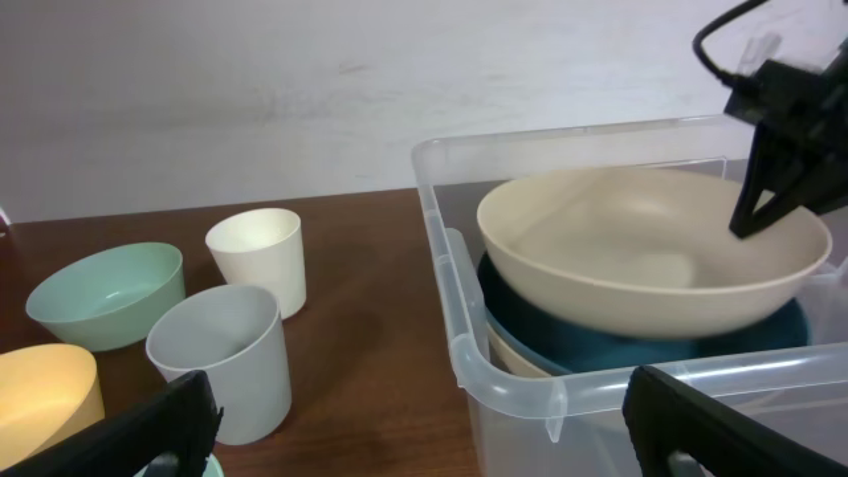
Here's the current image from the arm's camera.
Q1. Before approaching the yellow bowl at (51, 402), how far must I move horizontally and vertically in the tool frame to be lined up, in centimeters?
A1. left 27.0 and down 16.8

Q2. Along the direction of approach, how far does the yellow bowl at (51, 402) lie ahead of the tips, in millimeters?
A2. 152

